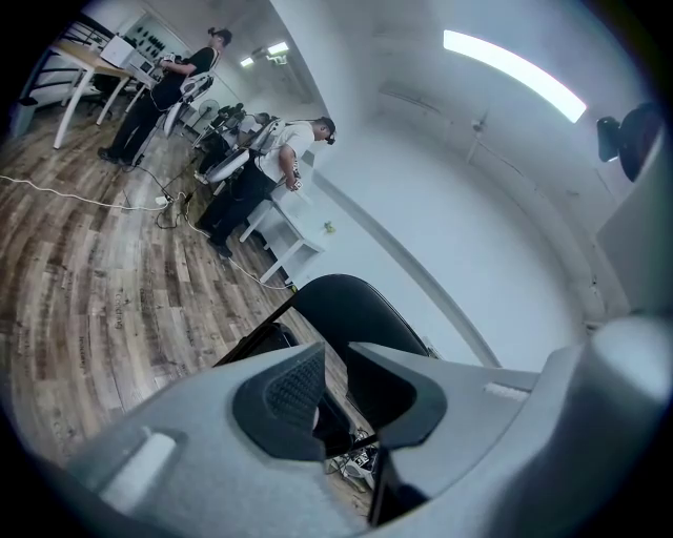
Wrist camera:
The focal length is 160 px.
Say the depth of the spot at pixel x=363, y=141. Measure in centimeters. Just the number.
220.2
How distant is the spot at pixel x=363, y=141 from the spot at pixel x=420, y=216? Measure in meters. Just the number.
1.620
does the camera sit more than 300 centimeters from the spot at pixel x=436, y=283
no
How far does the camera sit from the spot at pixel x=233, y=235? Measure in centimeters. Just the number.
200.8
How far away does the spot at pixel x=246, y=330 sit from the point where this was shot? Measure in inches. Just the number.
44.5
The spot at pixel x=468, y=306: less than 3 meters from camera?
yes
